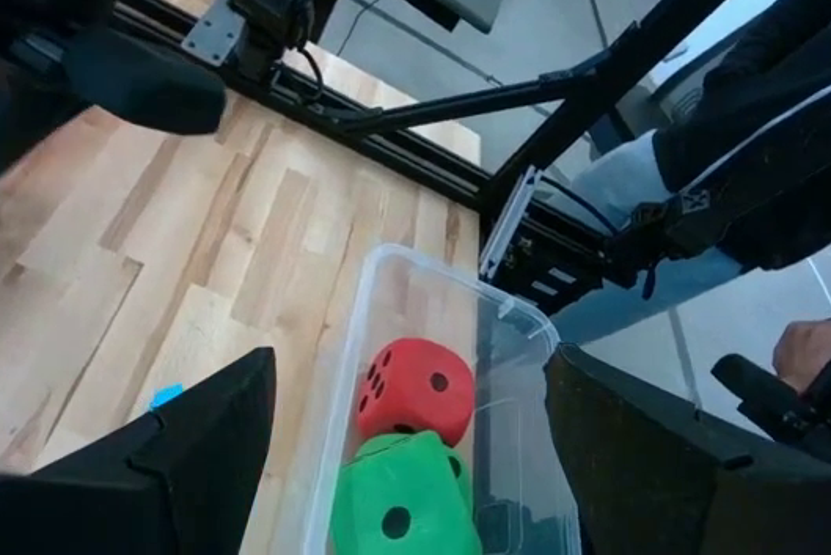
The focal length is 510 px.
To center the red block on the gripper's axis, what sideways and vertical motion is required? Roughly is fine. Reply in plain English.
Move 1 inch right and 7 inches down.
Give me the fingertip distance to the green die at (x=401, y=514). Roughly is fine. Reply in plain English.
I'd put it at 9 inches.
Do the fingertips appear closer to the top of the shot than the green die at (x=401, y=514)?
Yes.
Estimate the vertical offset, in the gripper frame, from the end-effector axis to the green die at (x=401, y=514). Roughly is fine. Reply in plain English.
Move the gripper 7 inches down.
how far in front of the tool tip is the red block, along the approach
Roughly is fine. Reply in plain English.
About 11 inches.
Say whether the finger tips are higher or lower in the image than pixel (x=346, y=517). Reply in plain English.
The finger tips are higher in the image.
